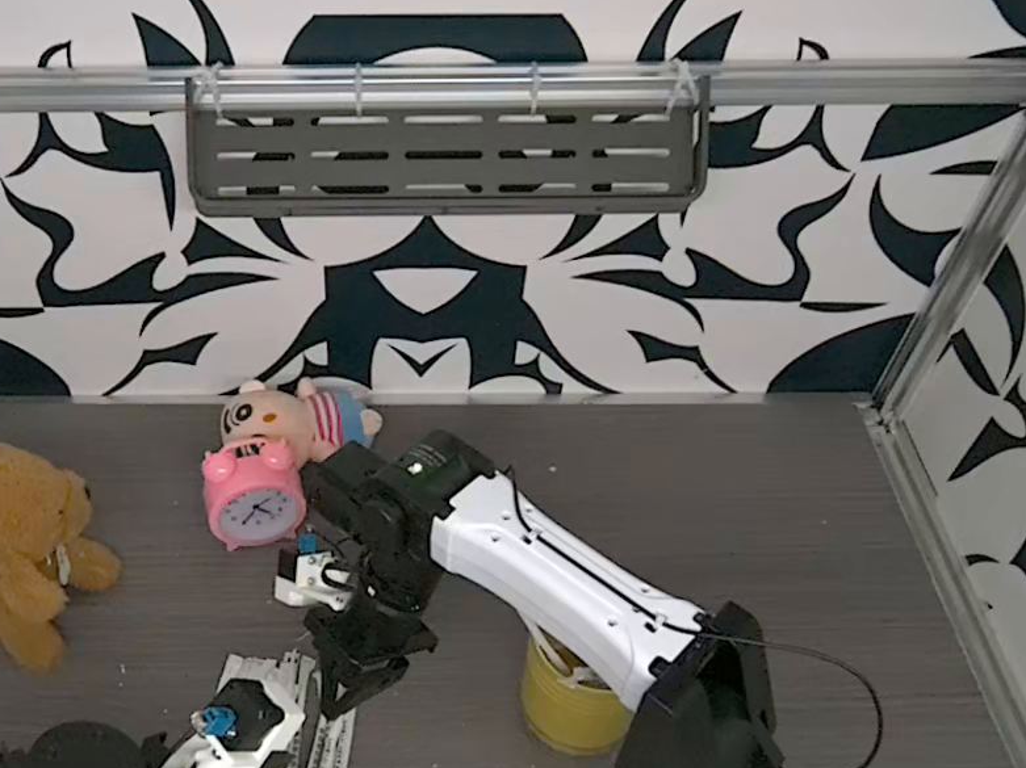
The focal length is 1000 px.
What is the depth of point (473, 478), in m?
0.68
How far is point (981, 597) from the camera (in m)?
1.11
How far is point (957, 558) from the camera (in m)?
1.15
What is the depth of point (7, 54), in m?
0.94
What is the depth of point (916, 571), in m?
1.10
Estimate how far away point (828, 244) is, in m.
1.12
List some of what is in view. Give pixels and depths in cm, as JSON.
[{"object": "brown teddy bear", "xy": [11, 545], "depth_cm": 88.1}]
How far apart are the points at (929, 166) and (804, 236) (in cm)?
13.4
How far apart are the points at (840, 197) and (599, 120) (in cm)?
28.7
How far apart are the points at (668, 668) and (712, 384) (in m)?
0.77
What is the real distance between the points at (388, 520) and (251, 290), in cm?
55.3
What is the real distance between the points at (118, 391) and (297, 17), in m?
0.53
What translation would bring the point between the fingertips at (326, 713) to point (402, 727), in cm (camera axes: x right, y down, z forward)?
6.7, 3.8, 11.2
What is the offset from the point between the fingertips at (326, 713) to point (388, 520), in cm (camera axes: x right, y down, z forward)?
5.2, -16.7, -17.0
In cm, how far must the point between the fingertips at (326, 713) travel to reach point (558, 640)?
27.6
